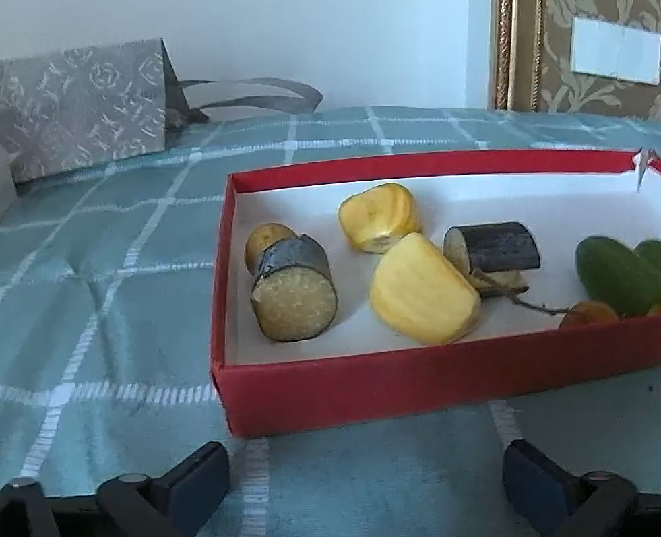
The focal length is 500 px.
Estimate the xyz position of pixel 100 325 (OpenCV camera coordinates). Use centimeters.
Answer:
(-11.6, 2.6, 23.4)

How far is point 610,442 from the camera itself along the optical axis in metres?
0.155

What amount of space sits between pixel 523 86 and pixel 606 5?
0.671 ft

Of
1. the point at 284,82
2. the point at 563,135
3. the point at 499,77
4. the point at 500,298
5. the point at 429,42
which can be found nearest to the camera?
the point at 500,298

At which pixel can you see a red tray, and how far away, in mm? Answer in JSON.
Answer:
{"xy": [507, 386], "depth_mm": 173}

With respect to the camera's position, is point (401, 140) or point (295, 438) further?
point (401, 140)

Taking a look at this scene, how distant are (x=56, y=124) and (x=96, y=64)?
7.2 centimetres

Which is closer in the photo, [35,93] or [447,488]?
[447,488]

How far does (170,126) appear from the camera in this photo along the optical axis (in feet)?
1.747

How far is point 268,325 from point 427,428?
79mm

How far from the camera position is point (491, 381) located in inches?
6.62

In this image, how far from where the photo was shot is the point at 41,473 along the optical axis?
6.11 inches

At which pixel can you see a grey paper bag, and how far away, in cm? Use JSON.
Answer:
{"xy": [63, 110], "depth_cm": 44.7}

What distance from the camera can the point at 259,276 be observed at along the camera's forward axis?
207 millimetres

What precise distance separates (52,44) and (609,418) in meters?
0.869

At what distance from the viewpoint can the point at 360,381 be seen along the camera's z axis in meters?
0.159

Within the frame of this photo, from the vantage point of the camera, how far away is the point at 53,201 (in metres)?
0.415

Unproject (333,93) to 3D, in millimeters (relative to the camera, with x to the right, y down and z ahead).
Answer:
(1, -276, 761)

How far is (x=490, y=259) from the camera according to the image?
0.216 meters
